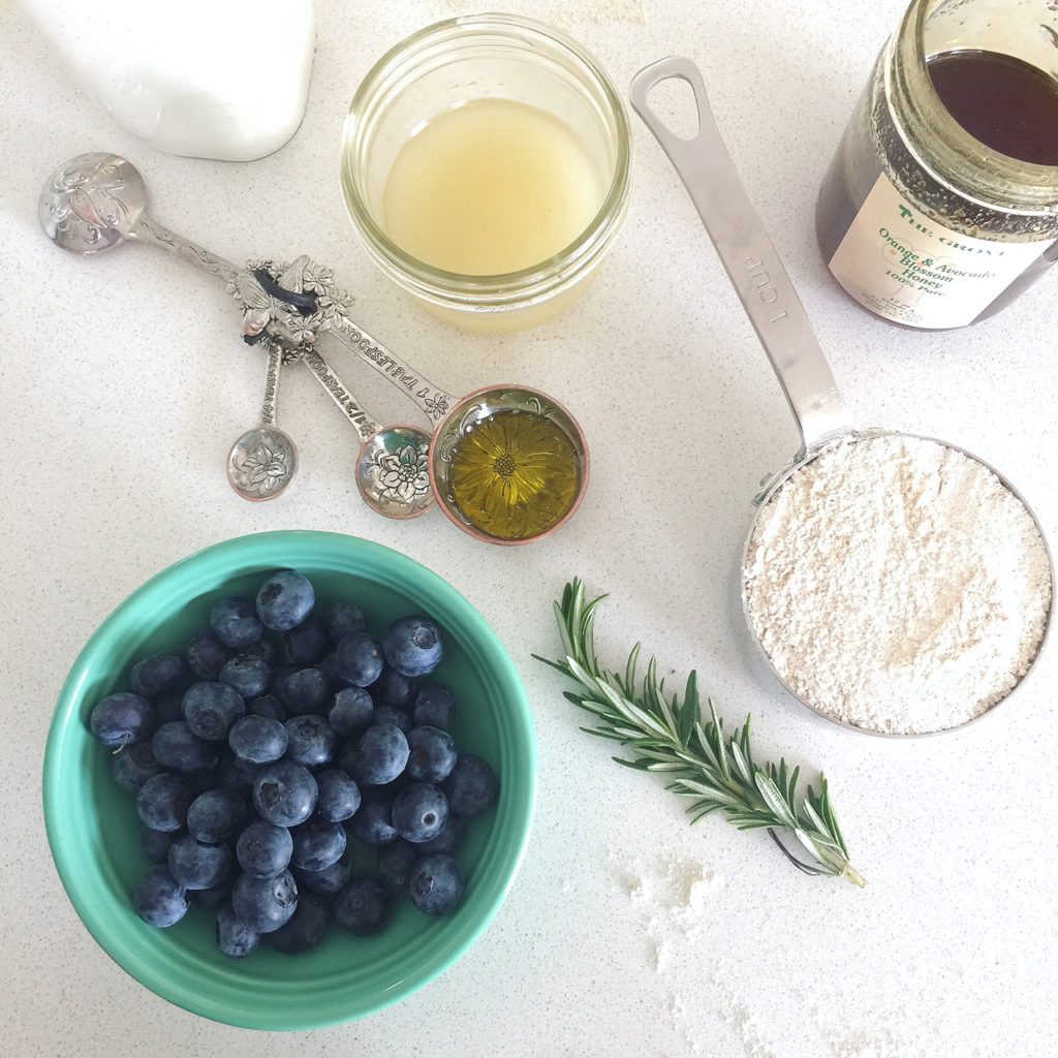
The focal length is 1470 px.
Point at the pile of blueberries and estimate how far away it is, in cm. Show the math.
Pixel: (293, 769)
Endpoints: (90, 721), (484, 810)
Apparent span = √((484 − 90)² + (810 − 721)²) = 404 px
Physical span ≈ 10.6 cm
Depth = focal length × physical span ÷ apparent span = 1470 × 10.6 ÷ 404 = 38.6 cm
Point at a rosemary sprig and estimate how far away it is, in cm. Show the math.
Pixel: (695, 747)
Endpoints: (556, 614), (864, 883)
Apparent span = √((864 − 556)² + (883 − 614)²) = 409 px
Physical span ≈ 11.7 cm
Depth = focal length × physical span ÷ apparent span = 1470 × 11.7 ÷ 409 = 42.1 cm
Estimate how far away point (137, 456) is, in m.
0.446
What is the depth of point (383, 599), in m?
0.407
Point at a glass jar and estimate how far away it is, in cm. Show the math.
Pixel: (463, 82)
Endpoints: (469, 18), (507, 329)
Apparent span = √((507 − 469)² + (329 − 18)²) = 313 px
Physical span ≈ 8.9 cm
Depth = focal length × physical span ÷ apparent span = 1470 × 8.9 ÷ 313 = 41.8 cm
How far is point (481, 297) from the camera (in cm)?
39.9
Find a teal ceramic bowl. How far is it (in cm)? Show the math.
Pixel: (340, 956)
Endpoints: (162, 994), (421, 566)
Apparent span = √((421 − 162)² + (994 − 566)²) = 500 px
Physical span ≈ 13.1 cm
Depth = focal length × physical span ÷ apparent span = 1470 × 13.1 ÷ 500 = 38.5 cm
